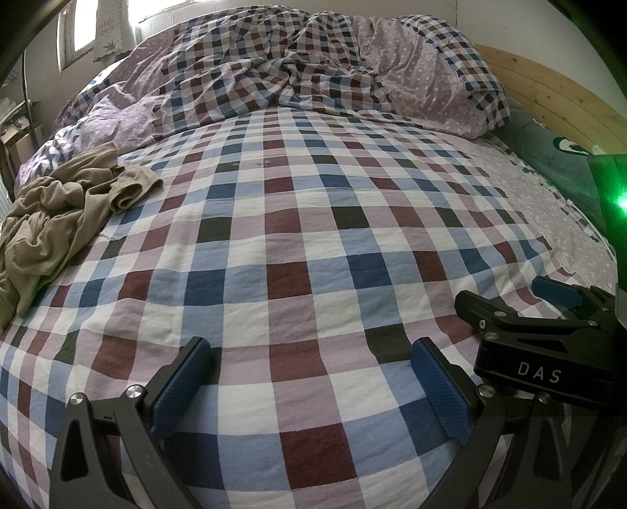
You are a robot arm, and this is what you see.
**Question:** Compute the depth of point column 267, row 175 in camera coordinates. Report lengths in centimeters. Reply in plain English.
**Answer:** Looking through the camera, point column 267, row 175 is about 21.0 centimetres away.

**Question:** What depth does the camera see point column 228, row 325 at in centimeters? Reply in plain English.
**Answer:** Relative to the camera, point column 228, row 325 sits at a depth of 11.8 centimetres.

**Question:** Say the depth of point column 290, row 413. Report lengths in centimeters. Reply in plain English.
**Answer:** In camera coordinates, point column 290, row 413 has a depth of 8.6 centimetres.

**Question:** how far away is point column 251, row 361 from the camera in this shot
Report lengths in centimeters. Reply in plain English.
**Answer:** Point column 251, row 361 sits 10.5 centimetres from the camera.

**Question:** How far from the camera would you say point column 124, row 315 is in centimeters? Reply in plain English.
**Answer:** The camera sees point column 124, row 315 at a depth of 11.2 centimetres.

